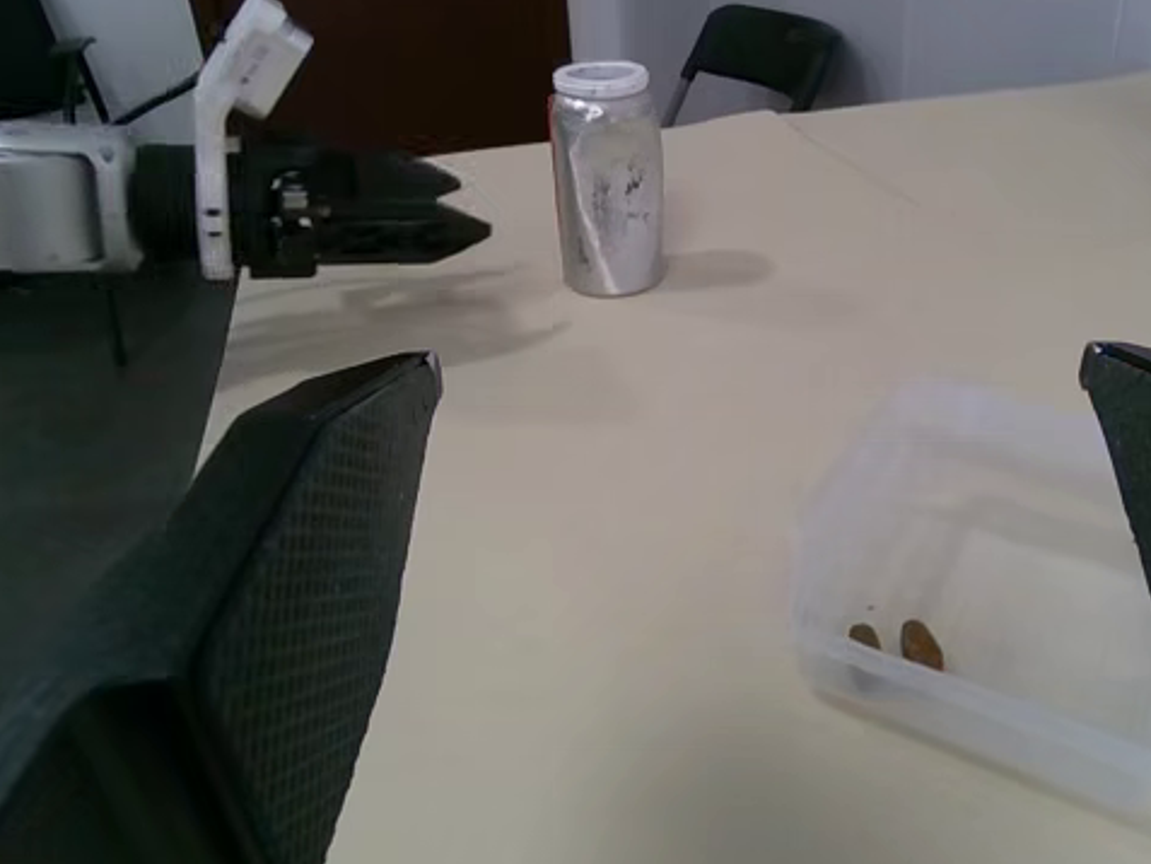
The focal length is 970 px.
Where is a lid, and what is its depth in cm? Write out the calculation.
Location: (587, 80)
Opposite edges: (553, 79), (647, 79)
Span in pixels = 647 - 553 = 94 px
Real span ≈ 4.5 cm
Distance = focal length · real span / span in pixels = 970 · 4.5 / 94 = 46.4 cm
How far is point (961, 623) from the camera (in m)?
0.286
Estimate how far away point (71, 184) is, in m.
0.379
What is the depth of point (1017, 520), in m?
0.327
